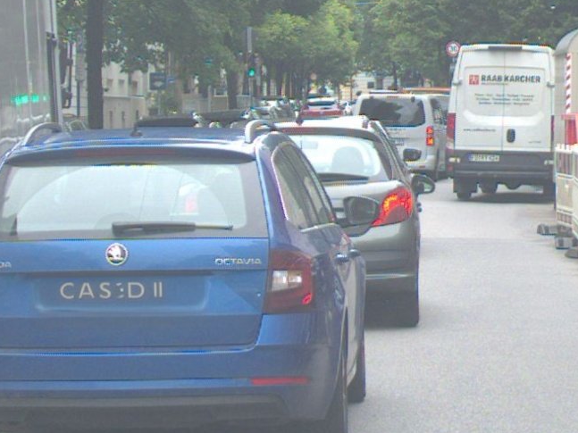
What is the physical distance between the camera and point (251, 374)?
1200 centimetres

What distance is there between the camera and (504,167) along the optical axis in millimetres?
51431

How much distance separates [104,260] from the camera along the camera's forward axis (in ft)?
39.6

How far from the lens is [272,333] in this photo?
39.7ft

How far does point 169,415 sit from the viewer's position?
12072 millimetres

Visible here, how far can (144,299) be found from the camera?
12.1 m

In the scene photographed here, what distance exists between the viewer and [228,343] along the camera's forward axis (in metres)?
12.1

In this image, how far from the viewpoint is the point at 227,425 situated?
39.8ft
